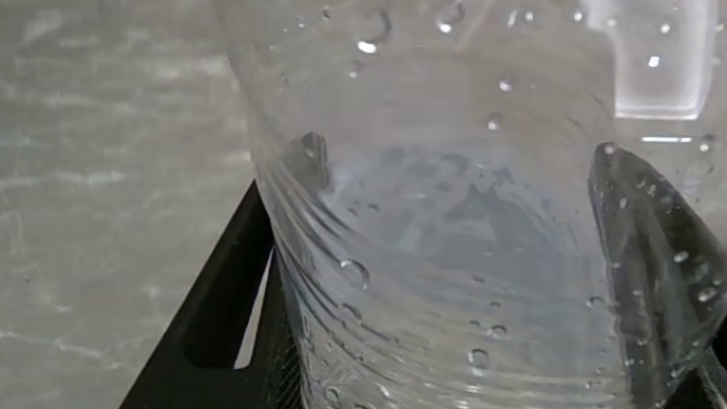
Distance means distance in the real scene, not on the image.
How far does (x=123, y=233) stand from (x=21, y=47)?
0.102m

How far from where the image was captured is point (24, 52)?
0.265 meters

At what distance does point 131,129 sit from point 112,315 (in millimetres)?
80

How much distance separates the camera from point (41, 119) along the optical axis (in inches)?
9.53

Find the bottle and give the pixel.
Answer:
[546, 72]

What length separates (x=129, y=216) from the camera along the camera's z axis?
0.727 ft

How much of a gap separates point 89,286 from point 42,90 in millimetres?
92

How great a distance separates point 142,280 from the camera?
206 mm

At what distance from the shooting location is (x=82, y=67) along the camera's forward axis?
0.874ft

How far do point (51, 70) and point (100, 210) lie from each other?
2.94 inches

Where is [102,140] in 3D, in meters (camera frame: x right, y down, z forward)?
(-0.091, -0.023, 0.242)

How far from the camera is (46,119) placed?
24.3 centimetres

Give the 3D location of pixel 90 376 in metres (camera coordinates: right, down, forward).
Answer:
(-0.071, 0.045, 0.182)

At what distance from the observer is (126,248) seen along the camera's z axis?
0.699ft

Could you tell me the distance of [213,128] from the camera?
0.848ft
